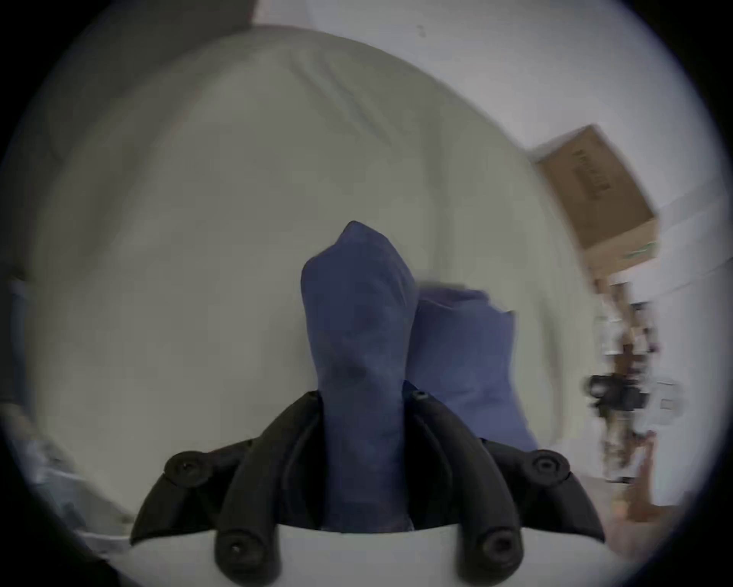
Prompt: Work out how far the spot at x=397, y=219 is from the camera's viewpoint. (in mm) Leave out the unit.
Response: 196

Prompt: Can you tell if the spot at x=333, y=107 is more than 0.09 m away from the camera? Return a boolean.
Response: true

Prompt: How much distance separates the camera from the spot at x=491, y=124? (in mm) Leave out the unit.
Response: 573

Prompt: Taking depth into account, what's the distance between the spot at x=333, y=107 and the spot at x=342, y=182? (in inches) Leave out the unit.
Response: 5.8

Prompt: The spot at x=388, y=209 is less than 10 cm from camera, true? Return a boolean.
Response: false

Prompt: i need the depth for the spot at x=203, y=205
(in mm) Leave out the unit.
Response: 127

